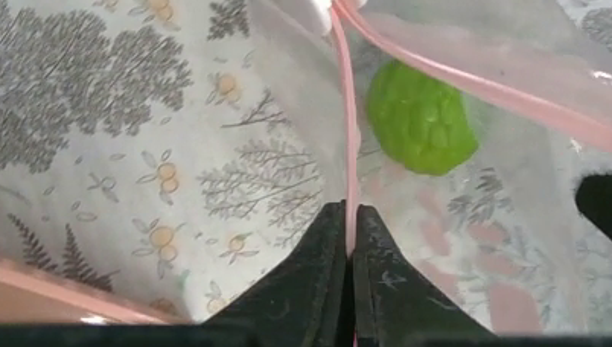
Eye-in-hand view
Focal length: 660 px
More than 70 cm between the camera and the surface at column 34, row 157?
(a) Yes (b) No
(b) No
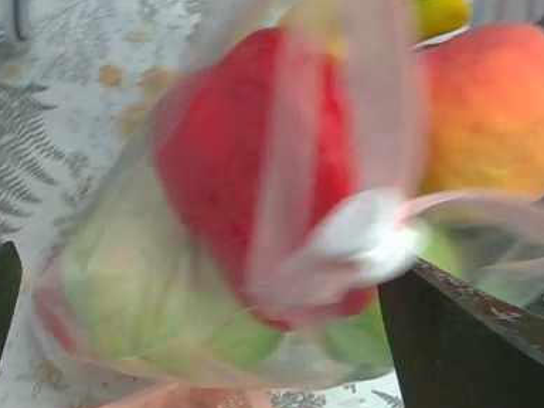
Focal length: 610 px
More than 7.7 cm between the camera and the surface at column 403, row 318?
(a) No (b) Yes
(b) Yes
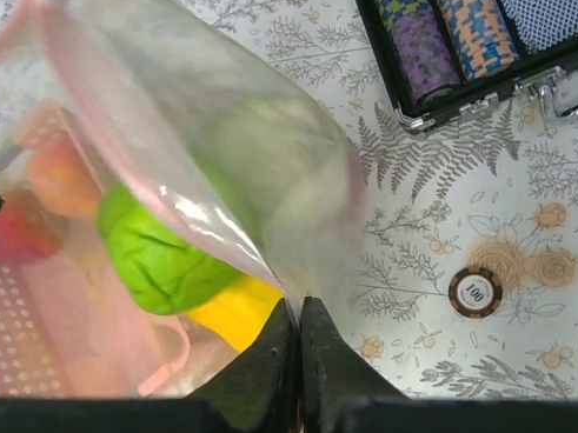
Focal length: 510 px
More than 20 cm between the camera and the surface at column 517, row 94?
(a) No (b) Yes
(b) Yes
